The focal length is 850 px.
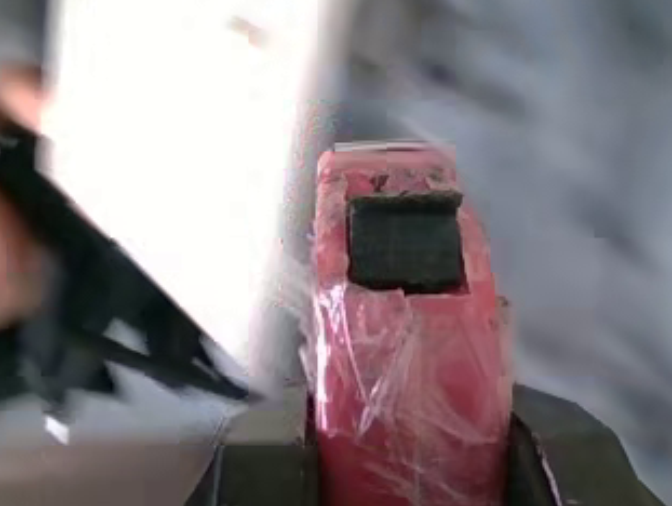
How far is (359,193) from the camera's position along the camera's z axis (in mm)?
93

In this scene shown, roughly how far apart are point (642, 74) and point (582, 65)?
0.018m

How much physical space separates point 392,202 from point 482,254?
1.1cm

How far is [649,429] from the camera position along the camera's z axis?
20.0cm

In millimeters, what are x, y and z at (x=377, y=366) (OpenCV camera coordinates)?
(4, 10, 77)

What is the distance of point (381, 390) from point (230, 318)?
374 mm

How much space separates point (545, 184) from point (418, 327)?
0.165 metres

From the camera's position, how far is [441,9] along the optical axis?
0.894 feet

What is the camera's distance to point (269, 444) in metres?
0.076

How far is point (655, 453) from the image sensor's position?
0.648 feet

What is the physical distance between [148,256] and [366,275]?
1.631 feet

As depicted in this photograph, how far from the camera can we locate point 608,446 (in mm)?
73

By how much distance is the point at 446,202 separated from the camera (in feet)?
0.288

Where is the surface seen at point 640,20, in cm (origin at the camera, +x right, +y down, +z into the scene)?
(7.2, -5.5, 20.9)

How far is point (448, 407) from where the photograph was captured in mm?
76

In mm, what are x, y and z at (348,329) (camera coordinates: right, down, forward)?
(1, 7, 77)

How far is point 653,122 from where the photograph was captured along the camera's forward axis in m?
0.207

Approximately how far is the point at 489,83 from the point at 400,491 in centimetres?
19.4
